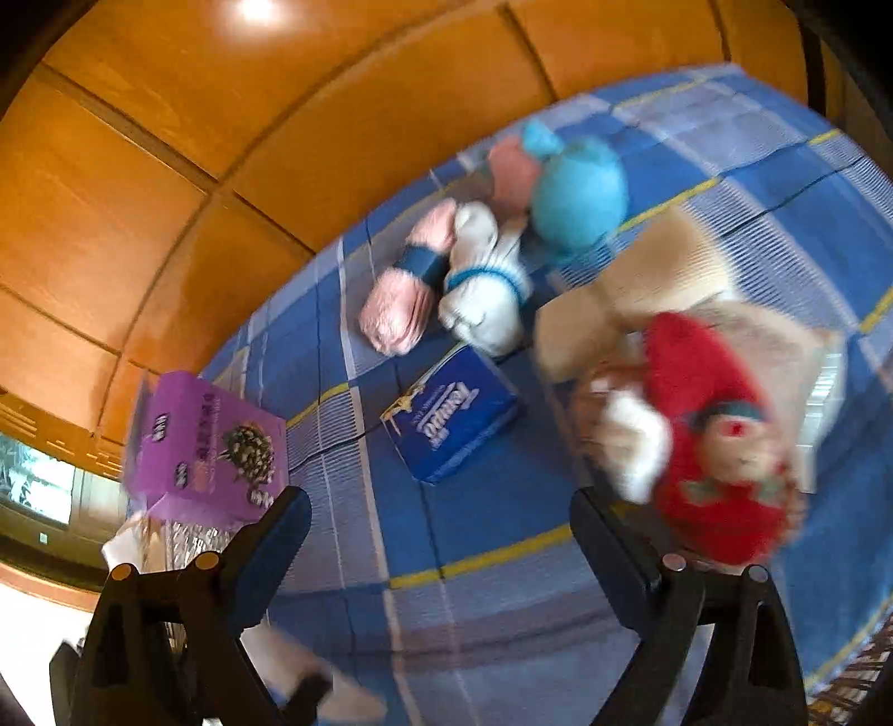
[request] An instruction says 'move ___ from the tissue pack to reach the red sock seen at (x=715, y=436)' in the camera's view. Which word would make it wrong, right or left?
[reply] left
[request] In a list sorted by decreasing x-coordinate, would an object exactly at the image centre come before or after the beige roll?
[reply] after
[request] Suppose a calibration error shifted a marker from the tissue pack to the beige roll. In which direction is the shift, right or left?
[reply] right
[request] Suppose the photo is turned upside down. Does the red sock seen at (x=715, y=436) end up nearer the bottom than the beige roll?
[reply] no
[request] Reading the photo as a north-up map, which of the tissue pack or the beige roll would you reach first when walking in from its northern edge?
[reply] the beige roll
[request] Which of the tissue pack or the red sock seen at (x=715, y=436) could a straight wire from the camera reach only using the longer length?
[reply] the tissue pack
